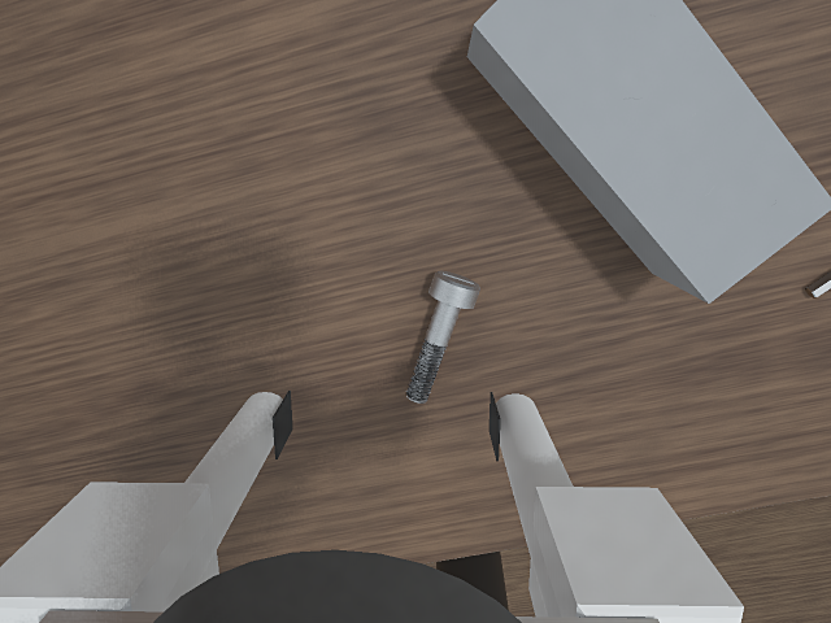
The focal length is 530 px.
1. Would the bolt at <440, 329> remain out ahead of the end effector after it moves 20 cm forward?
no
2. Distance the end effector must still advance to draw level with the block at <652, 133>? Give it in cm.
about 4.6 cm
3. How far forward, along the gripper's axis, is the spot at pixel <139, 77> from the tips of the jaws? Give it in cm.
about 11.0 cm
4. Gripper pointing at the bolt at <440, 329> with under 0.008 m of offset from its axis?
no
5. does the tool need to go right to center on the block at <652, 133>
yes
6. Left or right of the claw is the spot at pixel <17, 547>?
left
